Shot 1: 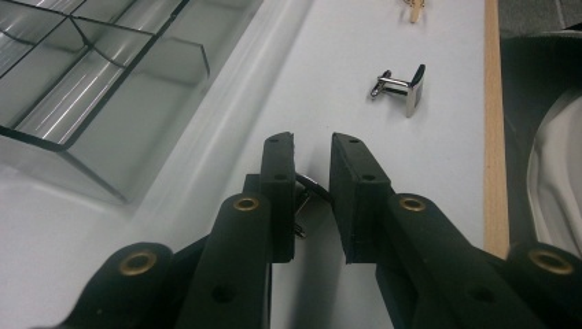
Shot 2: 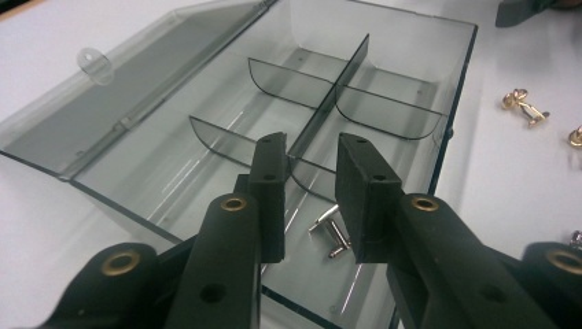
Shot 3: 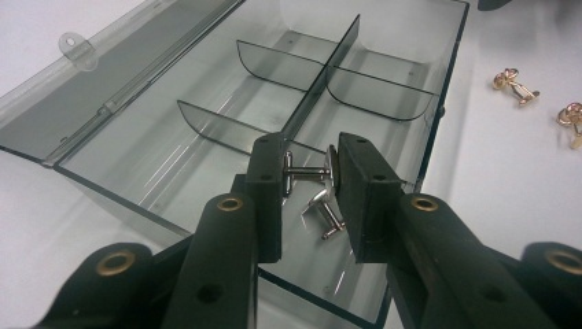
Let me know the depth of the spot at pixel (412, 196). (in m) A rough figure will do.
0.08 m
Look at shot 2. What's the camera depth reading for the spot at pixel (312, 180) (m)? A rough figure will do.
0.14 m
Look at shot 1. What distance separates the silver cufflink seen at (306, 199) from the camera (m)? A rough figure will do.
0.10 m
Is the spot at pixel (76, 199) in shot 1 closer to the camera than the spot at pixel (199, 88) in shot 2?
yes
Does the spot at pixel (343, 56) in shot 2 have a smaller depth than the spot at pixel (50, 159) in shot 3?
no
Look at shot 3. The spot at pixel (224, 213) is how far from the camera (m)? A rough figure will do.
0.07 m
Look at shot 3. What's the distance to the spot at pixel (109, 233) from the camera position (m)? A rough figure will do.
0.14 m
